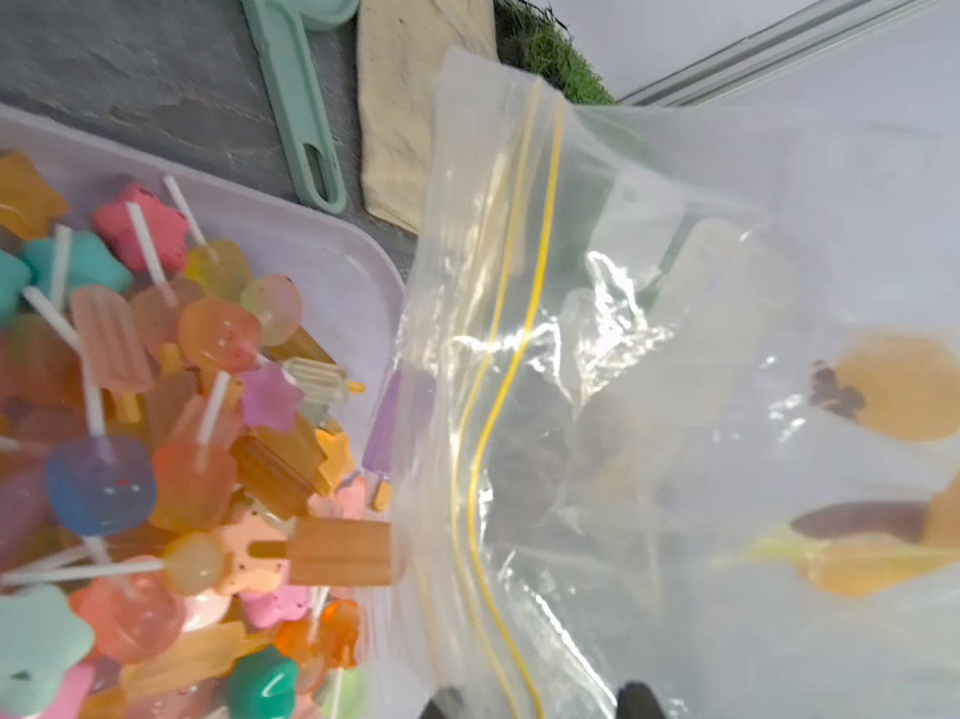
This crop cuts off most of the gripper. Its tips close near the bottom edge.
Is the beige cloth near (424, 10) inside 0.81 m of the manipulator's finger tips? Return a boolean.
true
